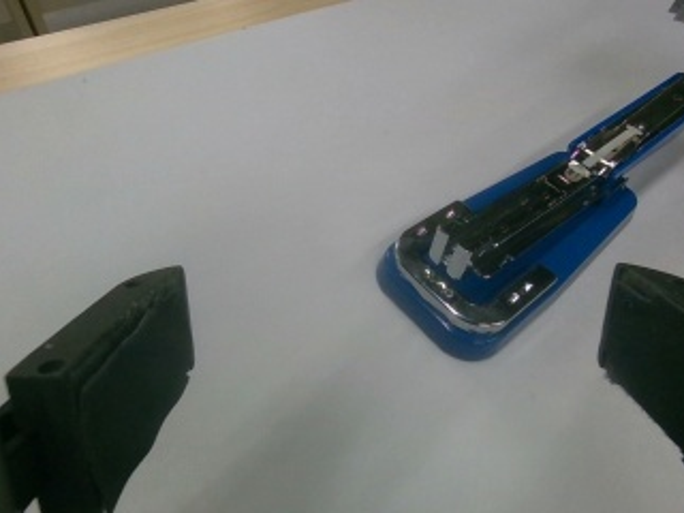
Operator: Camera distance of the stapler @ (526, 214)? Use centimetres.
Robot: 18.0 centimetres.
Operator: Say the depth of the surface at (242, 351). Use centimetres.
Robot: 16.2 centimetres.
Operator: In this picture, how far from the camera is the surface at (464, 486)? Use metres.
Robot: 0.140 metres.
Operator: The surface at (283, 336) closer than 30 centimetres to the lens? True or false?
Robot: True.
